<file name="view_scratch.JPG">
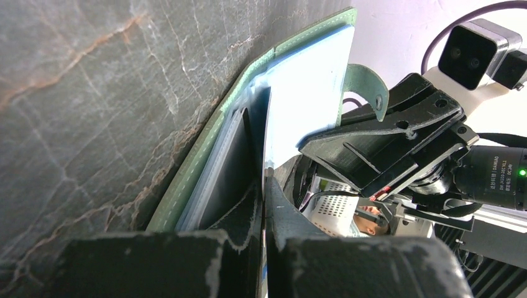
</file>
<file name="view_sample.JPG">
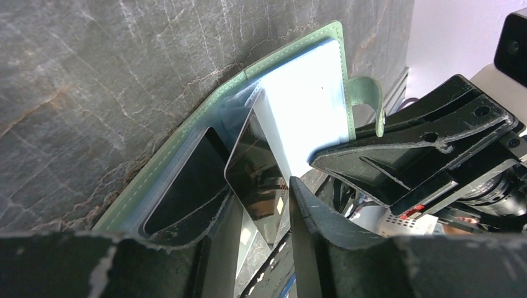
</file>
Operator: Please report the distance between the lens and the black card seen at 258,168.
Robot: around 0.138 m
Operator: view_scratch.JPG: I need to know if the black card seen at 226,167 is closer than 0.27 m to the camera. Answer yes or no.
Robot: yes
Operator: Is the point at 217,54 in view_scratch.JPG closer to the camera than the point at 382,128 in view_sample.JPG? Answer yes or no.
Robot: yes
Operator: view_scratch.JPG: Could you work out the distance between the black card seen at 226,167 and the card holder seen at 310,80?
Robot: around 0.079 m
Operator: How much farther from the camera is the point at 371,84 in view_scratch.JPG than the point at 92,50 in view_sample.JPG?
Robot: 0.093 m
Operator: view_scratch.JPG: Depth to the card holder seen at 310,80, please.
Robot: around 0.155 m
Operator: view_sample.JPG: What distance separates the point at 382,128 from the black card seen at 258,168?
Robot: around 0.093 m
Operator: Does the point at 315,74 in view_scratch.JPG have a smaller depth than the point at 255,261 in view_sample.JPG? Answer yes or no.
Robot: yes
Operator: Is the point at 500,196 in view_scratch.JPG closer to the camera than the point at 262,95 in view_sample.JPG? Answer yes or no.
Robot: no
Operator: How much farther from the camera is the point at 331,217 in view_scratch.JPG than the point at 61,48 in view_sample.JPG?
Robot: 0.629 m
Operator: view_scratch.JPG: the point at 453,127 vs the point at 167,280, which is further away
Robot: the point at 453,127
